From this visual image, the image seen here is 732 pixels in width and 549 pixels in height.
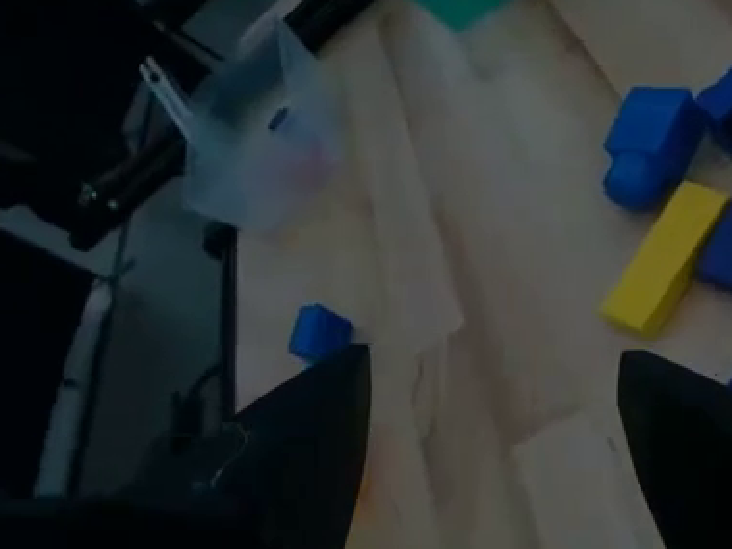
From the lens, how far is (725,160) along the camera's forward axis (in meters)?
0.287

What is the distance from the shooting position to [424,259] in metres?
0.403

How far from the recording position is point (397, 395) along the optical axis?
36.6cm

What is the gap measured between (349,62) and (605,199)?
0.347 metres

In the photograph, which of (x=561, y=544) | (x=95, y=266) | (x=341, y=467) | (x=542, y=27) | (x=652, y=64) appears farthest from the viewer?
(x=95, y=266)

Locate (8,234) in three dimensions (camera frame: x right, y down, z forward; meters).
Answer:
(-1.511, -0.175, 2.843)

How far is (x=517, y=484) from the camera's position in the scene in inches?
11.41

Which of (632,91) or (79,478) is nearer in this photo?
(632,91)

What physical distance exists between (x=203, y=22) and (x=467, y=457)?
0.630 m

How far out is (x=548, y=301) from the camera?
0.323 m

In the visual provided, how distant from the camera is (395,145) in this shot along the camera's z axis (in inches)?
18.98

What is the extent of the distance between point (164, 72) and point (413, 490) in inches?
19.80

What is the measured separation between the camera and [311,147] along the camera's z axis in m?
0.501

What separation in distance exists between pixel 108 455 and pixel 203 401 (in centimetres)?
206.7

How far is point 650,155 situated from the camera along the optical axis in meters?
0.286

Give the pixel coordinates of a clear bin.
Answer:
(262, 133)

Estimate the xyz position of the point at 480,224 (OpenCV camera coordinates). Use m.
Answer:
(0.072, -0.031, 0.383)

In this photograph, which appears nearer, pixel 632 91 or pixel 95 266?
pixel 632 91
